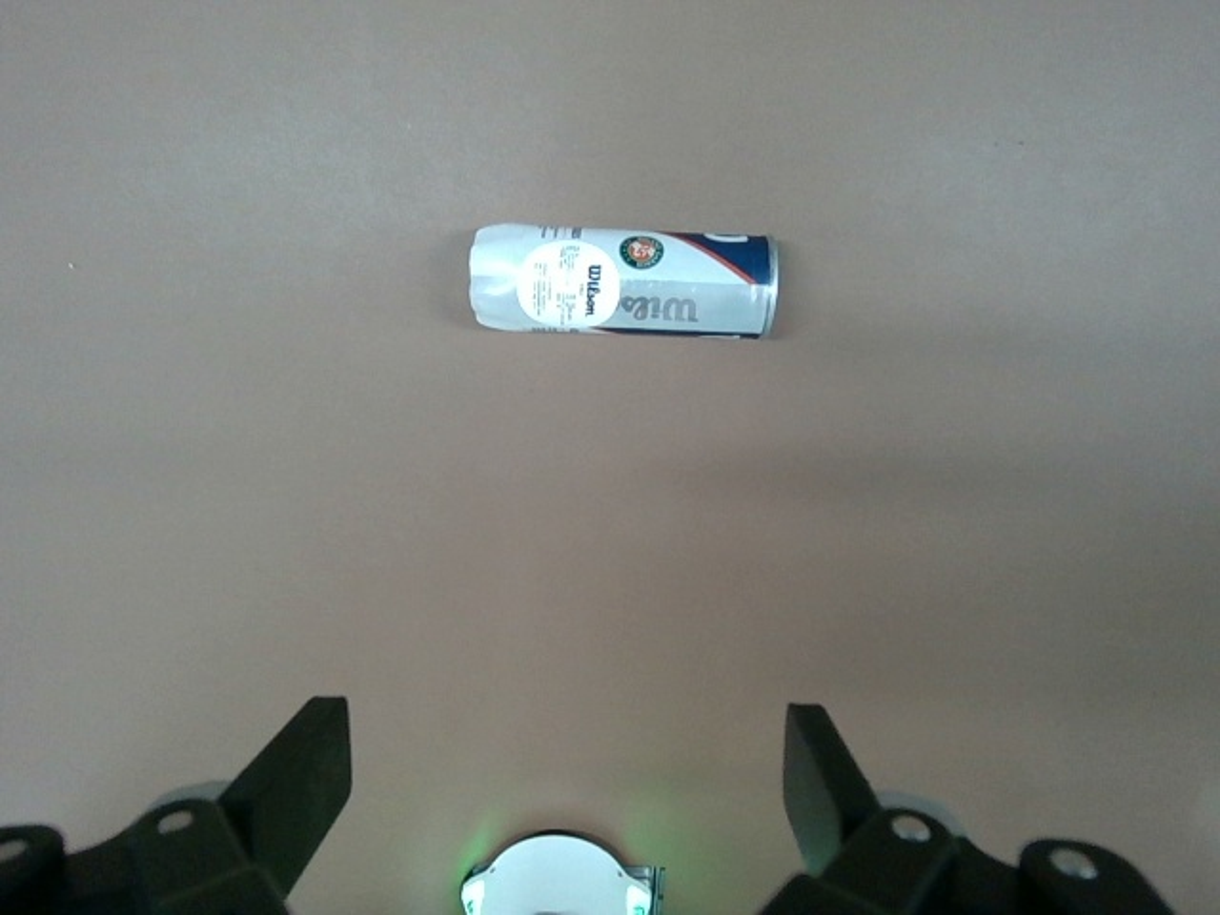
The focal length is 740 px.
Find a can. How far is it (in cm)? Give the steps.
Position in the image: (540, 277)
Edges: (471, 275), (776, 286)
Apparent span = √((776 − 471)² + (286 − 275)²) = 305 px
Physical span ≈ 21.0 cm
Depth = focal length × physical span / apparent span = 740 × 21.0 / 305 = 51.0 cm
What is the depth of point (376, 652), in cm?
67.3
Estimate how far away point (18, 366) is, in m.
0.595
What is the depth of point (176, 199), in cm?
55.8
